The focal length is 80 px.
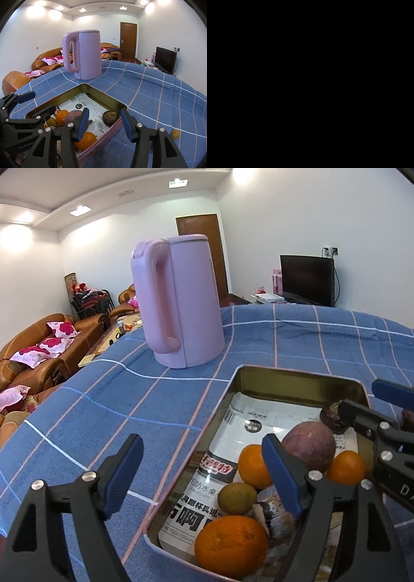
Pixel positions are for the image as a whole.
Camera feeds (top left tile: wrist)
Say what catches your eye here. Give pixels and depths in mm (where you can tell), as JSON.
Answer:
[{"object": "kettle", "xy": [88, 55], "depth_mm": 292}, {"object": "worktop", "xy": [155, 90], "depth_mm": 251}, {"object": "fruits", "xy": [63, 115]}, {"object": "printed sheet", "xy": [89, 104], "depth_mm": 213}]

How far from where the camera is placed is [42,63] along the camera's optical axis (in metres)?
1.676

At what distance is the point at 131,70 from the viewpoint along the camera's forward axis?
0.322 meters

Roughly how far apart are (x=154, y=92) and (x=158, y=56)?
70.67 inches

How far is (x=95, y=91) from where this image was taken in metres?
0.206

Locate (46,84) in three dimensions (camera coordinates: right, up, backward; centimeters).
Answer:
(-25.8, 1.9, -28.4)

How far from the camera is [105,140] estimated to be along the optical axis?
112mm

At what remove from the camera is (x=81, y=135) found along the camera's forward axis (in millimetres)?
70

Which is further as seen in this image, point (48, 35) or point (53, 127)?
point (48, 35)

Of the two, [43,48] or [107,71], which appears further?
[43,48]

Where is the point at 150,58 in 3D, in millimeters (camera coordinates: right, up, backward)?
(1549, 1040, -2195)

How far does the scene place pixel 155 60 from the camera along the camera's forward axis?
64.19 inches

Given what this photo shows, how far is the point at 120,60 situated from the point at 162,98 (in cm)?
313.1

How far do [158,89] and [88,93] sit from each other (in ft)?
0.825

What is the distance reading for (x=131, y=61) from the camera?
11.429ft

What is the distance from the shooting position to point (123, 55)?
385.8 centimetres

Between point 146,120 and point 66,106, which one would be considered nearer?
point 146,120

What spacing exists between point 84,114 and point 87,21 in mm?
4694
